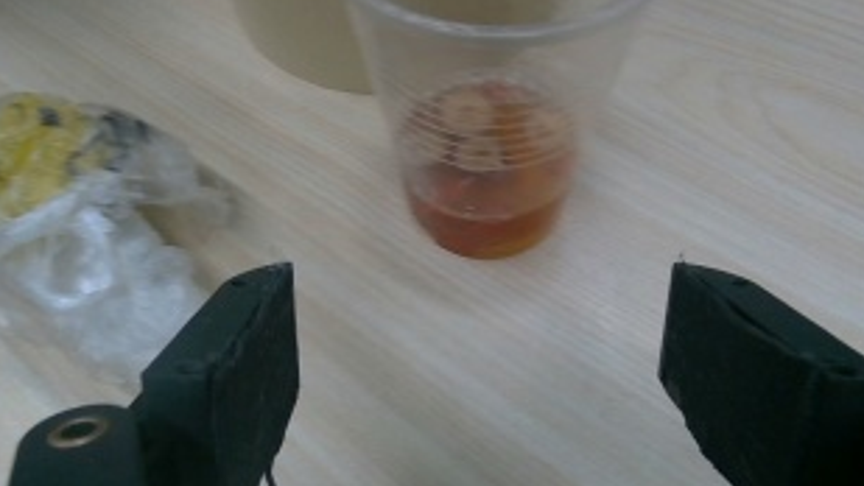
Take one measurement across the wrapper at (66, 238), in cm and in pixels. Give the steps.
Physical size ≈ 6.3 cm
Endpoints: (25, 324), (128, 113)
Size in the image = √((128 − 25)² + (324 − 113)²) = 235 px
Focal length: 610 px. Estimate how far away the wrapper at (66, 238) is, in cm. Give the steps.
Distance = focal length × physical size / size in the image = 610 × 6.3 / 235 = 16.4 cm
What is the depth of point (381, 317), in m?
0.177
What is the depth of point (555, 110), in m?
0.125
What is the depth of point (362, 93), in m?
0.219
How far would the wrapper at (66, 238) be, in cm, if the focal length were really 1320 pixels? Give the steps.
Distance = focal length × physical size / size in the image = 1320 × 6.3 / 235 = 35.4 cm
